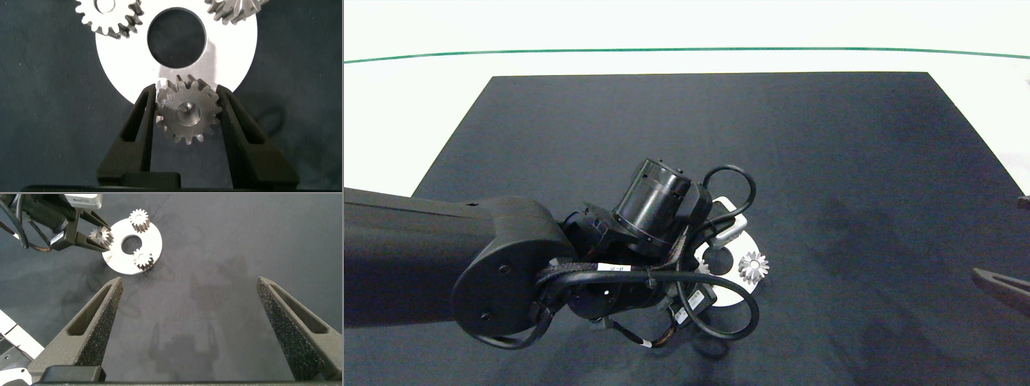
(1) I want to know how far the surface at (x=249, y=141) is from the white disc at (x=230, y=48). A rough figure will do.
Solution: 4 inches
(2) The white disc at (x=230, y=48) — depth?
a) 2 inches
b) 4 inches
c) 3 inches
d) 6 inches
Solution: d) 6 inches
(3) what is distance of the surface at (x=29, y=13) to the camera
a) 6 inches
b) 4 inches
Solution: a) 6 inches
(4) Give me the depth of the surface at (x=86, y=75).
a) 6 inches
b) 4 inches
Solution: a) 6 inches
